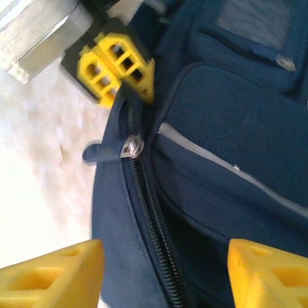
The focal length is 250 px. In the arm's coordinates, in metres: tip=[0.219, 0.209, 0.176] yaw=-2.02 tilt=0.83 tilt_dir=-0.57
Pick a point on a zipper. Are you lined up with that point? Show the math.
Zipper: at (153, 231)
Going straight down, the gripper lands at: (157, 253)
Error right in the picture ≈ -0.002 m
Error up in the picture ≈ 0.010 m
Picture right, in the arm's axes = (cos(yaw), sin(yaw)) = (cos(-2.02), sin(-2.02)) = (-0.434, -0.901)
Picture up, in the arm's axes = (-sin(yaw), cos(yaw)) = (0.901, -0.434)
Move = error right × picture right + error up × picture up = -0.002 × (-0.434, -0.901) + 0.010 × (0.901, -0.434) = (0.010, -0.003) m
Target = tip + move = (0.219, 0.209) + (0.010, -0.003) = (0.229, 0.206) m
Distance to move = √(0.010² + (-0.003)²) = 0.010 m
Lined up (within 0.02 m)? 0.010 < 0.02, so yes
